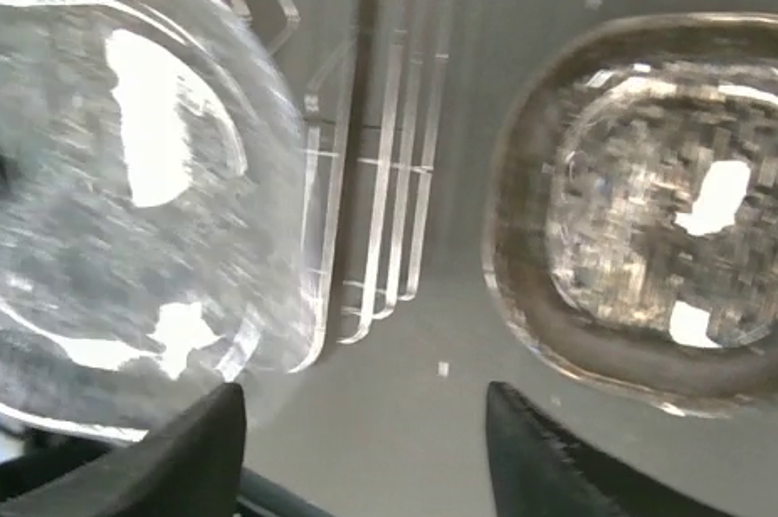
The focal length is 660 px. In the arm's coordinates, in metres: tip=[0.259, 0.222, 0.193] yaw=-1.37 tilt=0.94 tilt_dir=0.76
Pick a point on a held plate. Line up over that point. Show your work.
Held plate: at (79, 183)
Going straight down, the gripper lands at: (598, 317)
Error right in the image ~ -0.077 m
Error up in the image ~ 0.048 m
Image right, in the arm's axes = (cos(yaw), sin(yaw)) = (cos(-1.37), sin(-1.37)) = (0.199, -0.980)
Image up, in the arm's axes = (-sin(yaw), cos(yaw)) = (0.980, 0.199)
Move = error right * image right + error up * image up = -0.077 * (0.199, -0.980) + 0.048 * (0.980, 0.199) = (0.032, 0.085) m
Goal = tip + move = (0.259, 0.222) + (0.032, 0.085) = (0.291, 0.307) m
Distance to move = sqrt(0.032**2 + 0.085**2) = 0.091 m
Lined up before the move (within 0.02 m)? 0.091 >= 0.02, so no
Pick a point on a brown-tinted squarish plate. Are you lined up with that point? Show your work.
Brown-tinted squarish plate: at (693, 208)
Going straight down, the gripper lands at: (598, 317)
Error right in the image ~ 0.036 m
Error up in the image ~ 0.047 m
Image right, in the arm's axes = (cos(yaw), sin(yaw)) = (cos(-1.37), sin(-1.37)) = (0.199, -0.980)
Image up, in the arm's axes = (-sin(yaw), cos(yaw)) = (0.980, 0.199)
Move = error right * image right + error up * image up = 0.036 * (0.199, -0.980) + 0.047 * (0.980, 0.199) = (0.053, -0.026) m
Goal = tip + move = (0.259, 0.222) + (0.053, -0.026) = (0.312, 0.196) m
Distance to move = sqrt(0.053**2 + (-0.026)**2) = 0.059 m
Lined up (within 0.02 m)? 0.059 >= 0.02, so no
